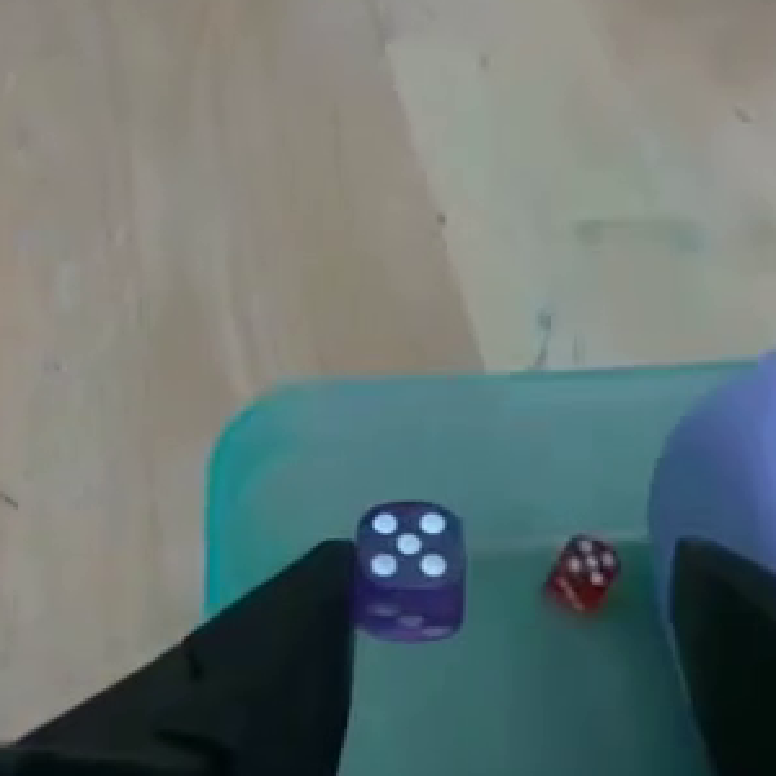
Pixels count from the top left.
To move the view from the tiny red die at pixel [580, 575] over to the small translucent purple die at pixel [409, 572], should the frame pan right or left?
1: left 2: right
1
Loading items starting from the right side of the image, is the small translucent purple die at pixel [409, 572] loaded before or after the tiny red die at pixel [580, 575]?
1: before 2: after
2
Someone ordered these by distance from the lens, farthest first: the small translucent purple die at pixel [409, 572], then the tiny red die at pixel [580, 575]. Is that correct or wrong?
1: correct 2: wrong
2
